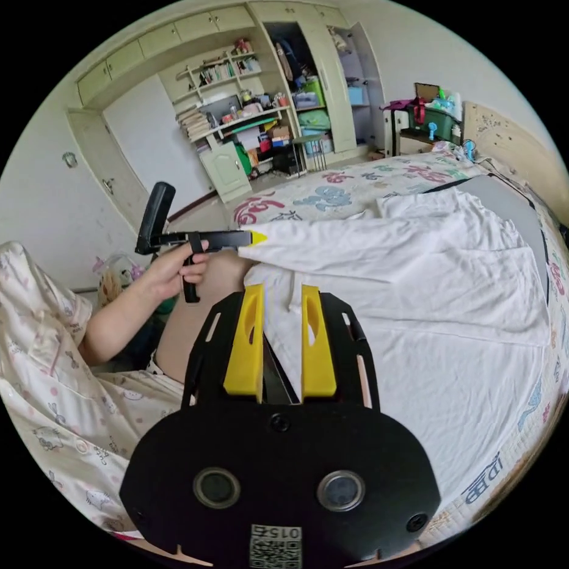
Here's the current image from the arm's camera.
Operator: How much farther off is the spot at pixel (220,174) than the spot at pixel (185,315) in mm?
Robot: ~1878 mm
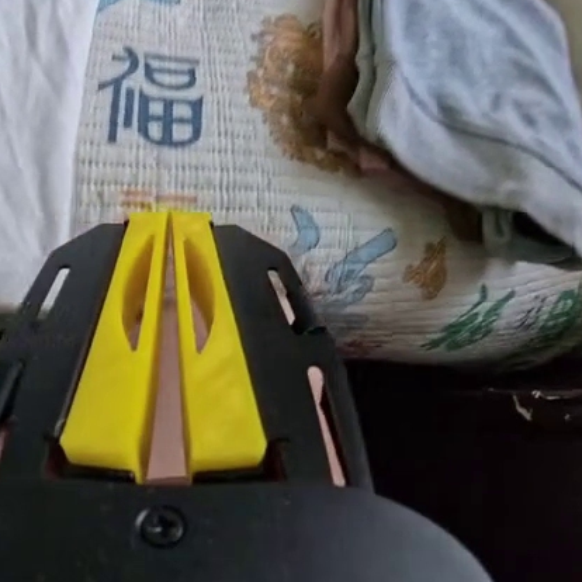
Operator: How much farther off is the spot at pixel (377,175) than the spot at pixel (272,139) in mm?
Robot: ~68 mm
